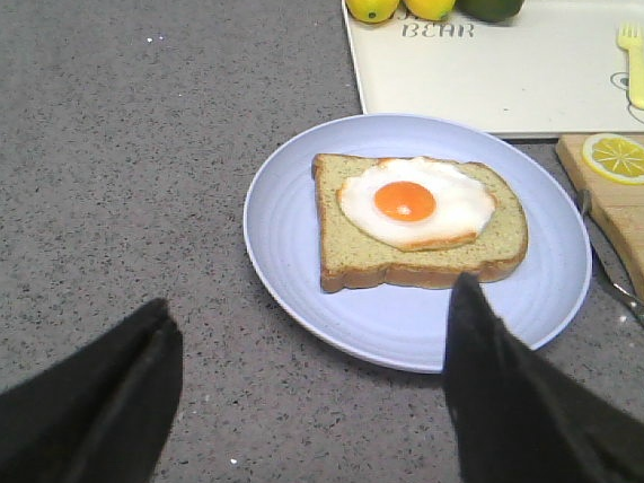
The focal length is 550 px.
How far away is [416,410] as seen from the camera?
31.0 cm

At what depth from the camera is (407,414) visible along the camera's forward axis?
0.308 meters

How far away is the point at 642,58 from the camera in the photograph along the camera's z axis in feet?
1.813

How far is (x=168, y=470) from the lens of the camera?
0.929 ft

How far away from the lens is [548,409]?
0.079 m

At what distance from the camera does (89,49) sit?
53.6cm

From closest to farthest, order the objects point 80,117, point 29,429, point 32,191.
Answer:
point 29,429 < point 32,191 < point 80,117

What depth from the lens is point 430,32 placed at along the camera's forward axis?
0.586 m

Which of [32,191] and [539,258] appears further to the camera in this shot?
[32,191]

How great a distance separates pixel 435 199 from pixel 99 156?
0.262 meters

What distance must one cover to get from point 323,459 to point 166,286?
0.146 metres

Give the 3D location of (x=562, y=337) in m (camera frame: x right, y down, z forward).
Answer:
(0.148, 0.059, 0.345)

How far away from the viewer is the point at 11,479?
0.210 feet

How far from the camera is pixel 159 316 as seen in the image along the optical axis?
0.100 metres

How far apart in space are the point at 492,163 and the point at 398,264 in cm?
13.2

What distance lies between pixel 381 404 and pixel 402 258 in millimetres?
89

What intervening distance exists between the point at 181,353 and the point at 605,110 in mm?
508

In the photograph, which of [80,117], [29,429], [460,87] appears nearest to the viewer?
[29,429]

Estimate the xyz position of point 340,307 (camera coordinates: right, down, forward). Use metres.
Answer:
(0.011, 0.041, 0.347)

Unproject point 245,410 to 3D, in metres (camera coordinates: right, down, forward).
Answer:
(-0.041, 0.091, 0.305)

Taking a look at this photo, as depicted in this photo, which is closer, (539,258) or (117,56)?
(539,258)

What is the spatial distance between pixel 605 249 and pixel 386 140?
17.8 cm

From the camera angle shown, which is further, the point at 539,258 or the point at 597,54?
the point at 597,54
